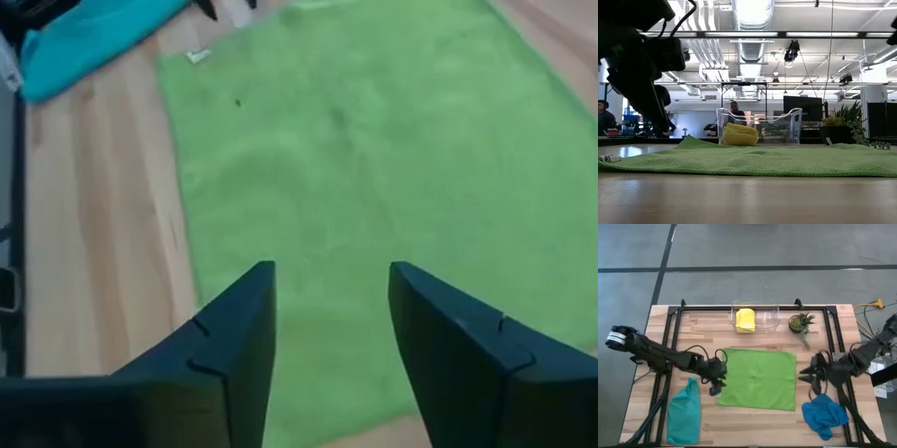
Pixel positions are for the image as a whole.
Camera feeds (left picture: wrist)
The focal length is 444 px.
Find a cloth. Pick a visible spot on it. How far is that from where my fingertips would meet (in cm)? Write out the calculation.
Where the fingertips would meet: at (343, 279), depth ≈ 10.9 cm
Cloth: at (414, 166), depth ≈ 31.8 cm
Ahead = object depth - fingertip depth = 31.8 - 10.9 = 20.9 cm
Right of the fingertips ≈ 7.1 cm
Down from the fingertips ≈ -4.5 cm
Distance = √(ahead² + right² + down²) = √(20.9² + 7.1² + (-4.5)²) = 22.5 cm
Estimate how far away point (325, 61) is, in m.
0.396
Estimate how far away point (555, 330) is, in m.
0.242
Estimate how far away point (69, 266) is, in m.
0.387
